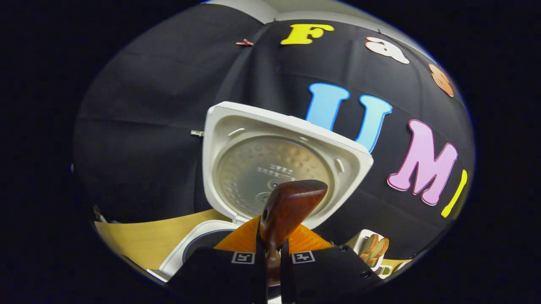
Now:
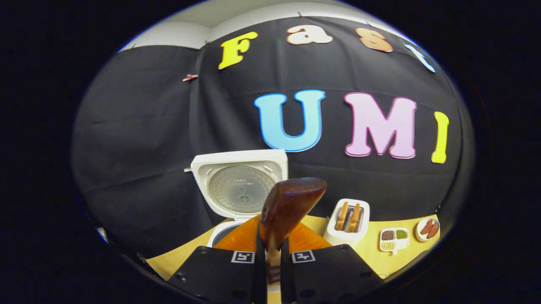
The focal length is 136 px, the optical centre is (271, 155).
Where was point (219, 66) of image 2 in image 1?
[282, 42]
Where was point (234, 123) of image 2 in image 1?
[276, 101]
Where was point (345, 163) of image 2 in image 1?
[379, 191]
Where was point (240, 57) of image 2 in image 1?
[309, 40]
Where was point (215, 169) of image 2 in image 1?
[246, 133]
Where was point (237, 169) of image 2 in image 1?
[289, 148]
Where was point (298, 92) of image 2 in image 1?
[365, 96]
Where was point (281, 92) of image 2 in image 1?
[345, 87]
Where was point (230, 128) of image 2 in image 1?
[269, 104]
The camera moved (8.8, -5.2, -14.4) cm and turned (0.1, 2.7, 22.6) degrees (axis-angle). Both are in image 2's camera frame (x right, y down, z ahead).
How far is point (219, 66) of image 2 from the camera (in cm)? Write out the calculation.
Same point in image 1: (282, 42)
Lens distortion: too large to triangulate
Depth ≈ 60.9 cm
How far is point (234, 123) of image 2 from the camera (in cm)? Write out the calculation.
Same point in image 1: (276, 101)
Lens distortion: too large to triangulate
Depth ≈ 66.1 cm
